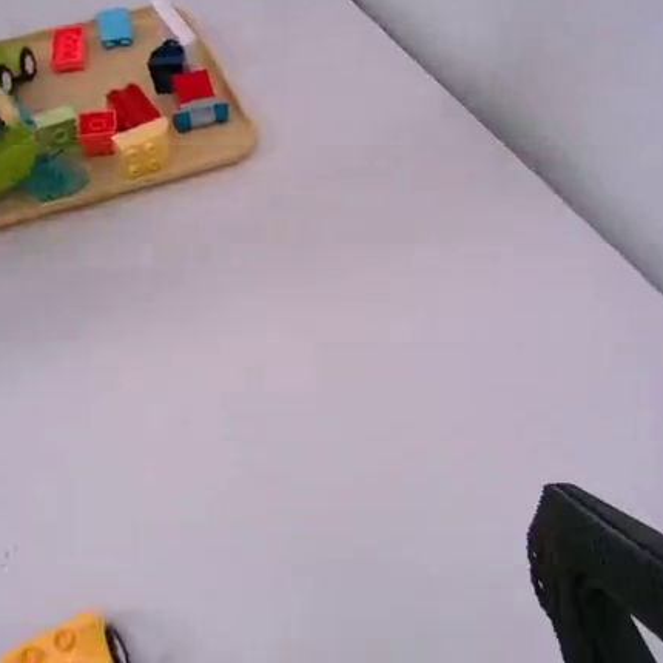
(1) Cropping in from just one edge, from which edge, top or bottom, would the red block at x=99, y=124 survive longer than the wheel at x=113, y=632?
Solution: bottom
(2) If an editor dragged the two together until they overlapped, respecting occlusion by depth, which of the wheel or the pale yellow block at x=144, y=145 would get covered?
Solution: the pale yellow block
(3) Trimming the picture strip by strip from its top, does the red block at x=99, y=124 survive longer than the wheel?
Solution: no
